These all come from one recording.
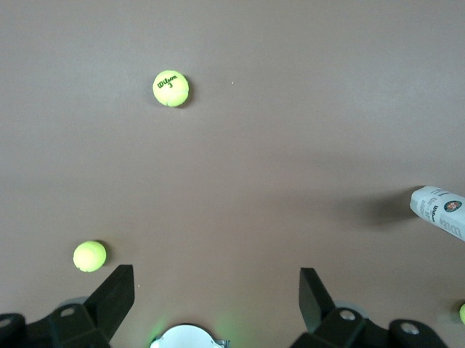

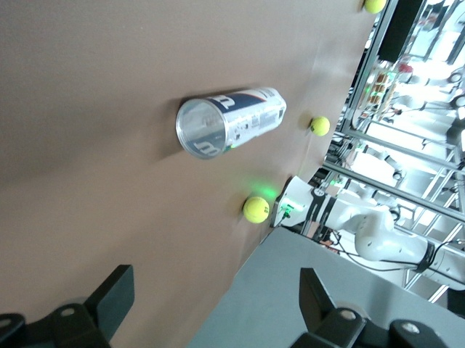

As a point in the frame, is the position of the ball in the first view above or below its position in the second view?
Above.
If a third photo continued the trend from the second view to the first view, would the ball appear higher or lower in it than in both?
Higher.
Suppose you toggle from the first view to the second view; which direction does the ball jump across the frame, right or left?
Right.
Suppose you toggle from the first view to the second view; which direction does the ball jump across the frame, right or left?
Right.
